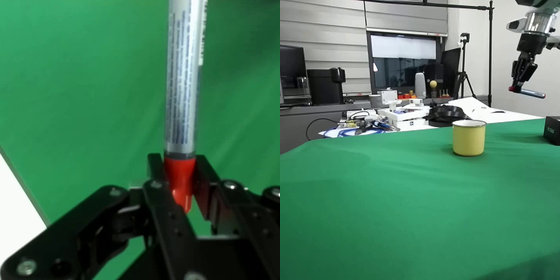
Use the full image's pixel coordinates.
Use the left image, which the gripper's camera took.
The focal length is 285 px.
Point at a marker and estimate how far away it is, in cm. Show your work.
Position in the image: (181, 96)
Opposite edges: (166, 105), (196, 106)
Apparent size = √((196 − 166)² + (106 − 105)²) = 30 px
Real size ≈ 1.5 cm
Distance from the camera = focal length × real size / apparent size = 285 × 1.5 / 30 = 14.2 cm
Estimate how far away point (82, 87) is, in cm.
32.7
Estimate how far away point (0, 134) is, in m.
0.383
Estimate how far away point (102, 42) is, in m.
0.297
